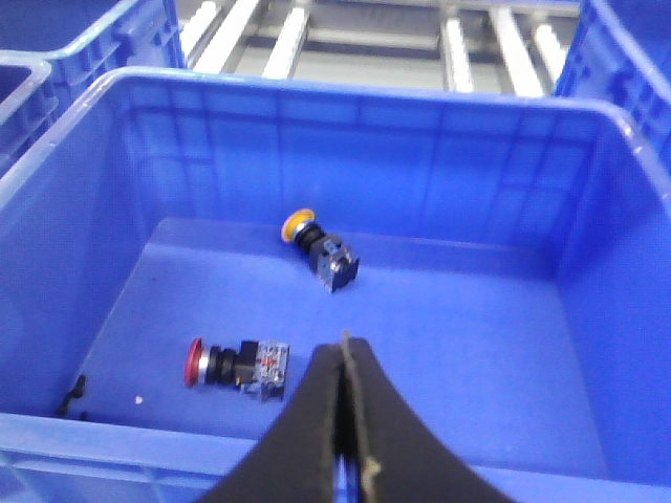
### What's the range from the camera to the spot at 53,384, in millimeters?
~372 mm

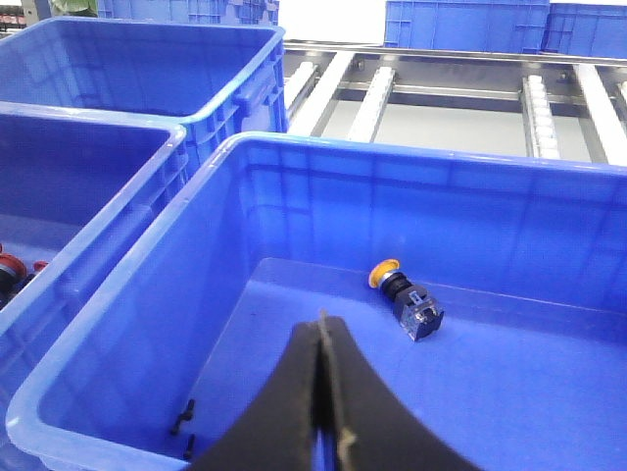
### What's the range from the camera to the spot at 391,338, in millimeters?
~471 mm

